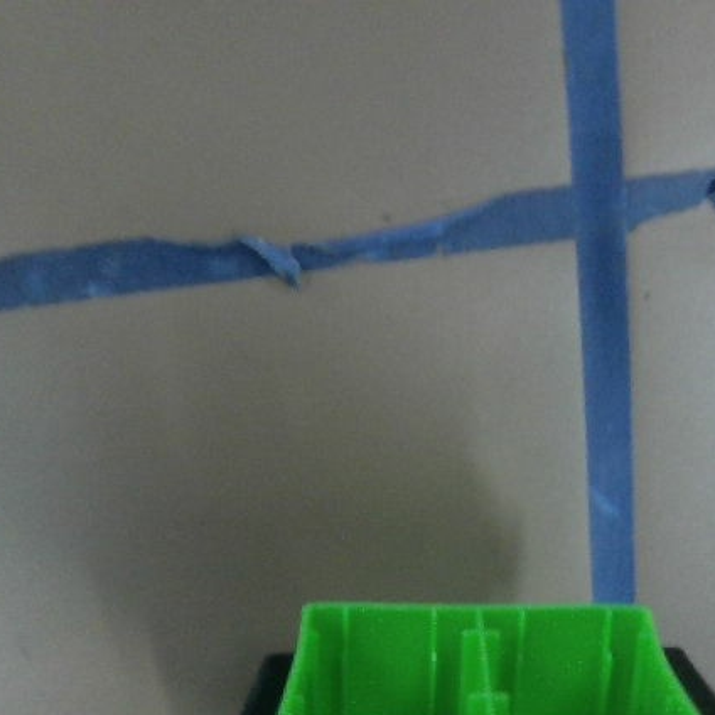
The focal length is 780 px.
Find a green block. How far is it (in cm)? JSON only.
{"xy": [419, 707], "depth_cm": 14.9}
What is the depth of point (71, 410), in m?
0.156
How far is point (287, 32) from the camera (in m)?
0.137
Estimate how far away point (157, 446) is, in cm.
15.9
